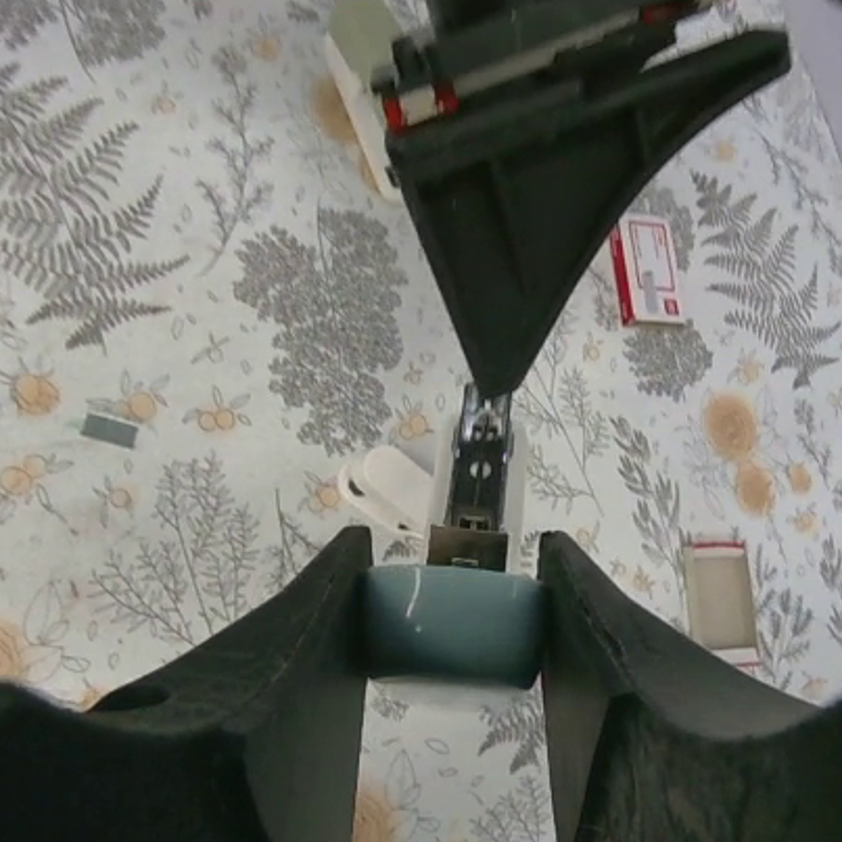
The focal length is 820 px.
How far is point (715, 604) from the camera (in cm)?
46.0
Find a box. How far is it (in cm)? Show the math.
Pixel: (644, 258)
Edge pixels: (637, 216), (655, 323)
Size in pixels = sqrt((655 - 637)^2 + (323 - 216)^2) = 109 px
True size ≈ 6.7 cm
Distance = focal length * true size / size in pixels = 820 * 6.7 / 109 = 50.4 cm
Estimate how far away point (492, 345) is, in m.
0.24
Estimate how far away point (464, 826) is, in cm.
38.3
